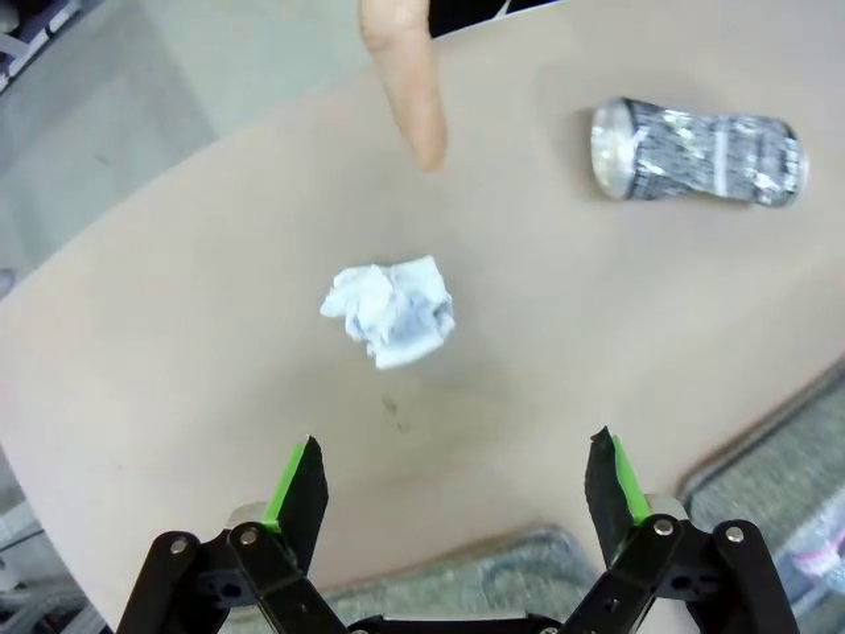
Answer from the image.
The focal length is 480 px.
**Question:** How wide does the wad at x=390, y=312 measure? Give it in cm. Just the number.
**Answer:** 5.4

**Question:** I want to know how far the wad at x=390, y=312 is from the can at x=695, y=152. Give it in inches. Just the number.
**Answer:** 6.4

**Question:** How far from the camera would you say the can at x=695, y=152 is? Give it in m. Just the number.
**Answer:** 0.186

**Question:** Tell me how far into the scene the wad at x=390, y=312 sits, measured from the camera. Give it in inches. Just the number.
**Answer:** 8.8

